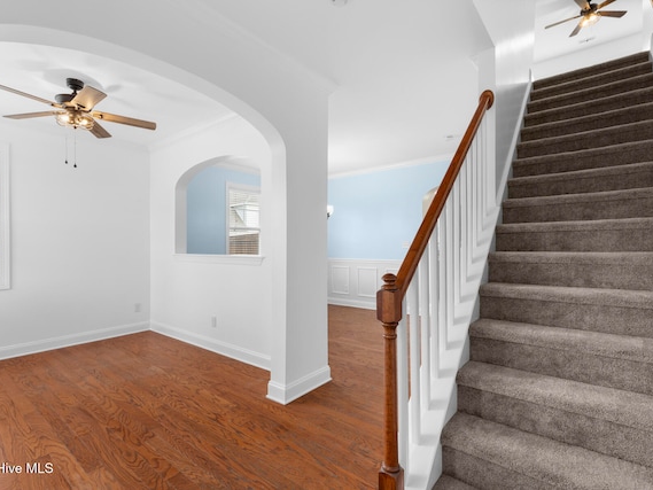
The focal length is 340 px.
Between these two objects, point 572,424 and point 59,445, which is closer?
point 572,424

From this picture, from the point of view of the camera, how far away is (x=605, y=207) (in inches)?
83.3

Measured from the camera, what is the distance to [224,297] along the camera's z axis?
12.2ft

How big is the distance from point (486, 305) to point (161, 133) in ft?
13.3

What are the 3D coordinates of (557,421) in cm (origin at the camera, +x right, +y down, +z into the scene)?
(93, 71, 140)

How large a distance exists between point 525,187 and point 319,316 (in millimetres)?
1906

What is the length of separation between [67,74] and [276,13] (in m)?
1.83

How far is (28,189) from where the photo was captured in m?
3.69

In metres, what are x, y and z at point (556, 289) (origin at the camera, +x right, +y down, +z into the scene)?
(1.17, 0.23, 1.78)

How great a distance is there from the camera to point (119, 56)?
1.80m

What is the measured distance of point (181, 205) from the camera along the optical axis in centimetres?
434

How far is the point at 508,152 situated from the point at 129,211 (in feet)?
14.8

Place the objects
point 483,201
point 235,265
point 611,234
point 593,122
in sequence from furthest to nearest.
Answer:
1. point 235,265
2. point 593,122
3. point 483,201
4. point 611,234

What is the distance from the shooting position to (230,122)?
11.9 feet

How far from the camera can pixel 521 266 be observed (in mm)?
2034

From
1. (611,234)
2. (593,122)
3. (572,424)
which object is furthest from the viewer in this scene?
(593,122)

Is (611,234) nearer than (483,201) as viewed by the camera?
Yes

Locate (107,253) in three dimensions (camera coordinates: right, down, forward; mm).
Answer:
(-2835, 104, 4307)

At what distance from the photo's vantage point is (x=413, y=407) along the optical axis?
1441 mm

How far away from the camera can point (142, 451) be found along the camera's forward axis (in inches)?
77.3

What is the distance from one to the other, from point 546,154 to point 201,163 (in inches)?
138

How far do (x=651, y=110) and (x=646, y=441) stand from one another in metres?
2.47

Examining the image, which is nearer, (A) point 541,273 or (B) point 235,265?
(A) point 541,273
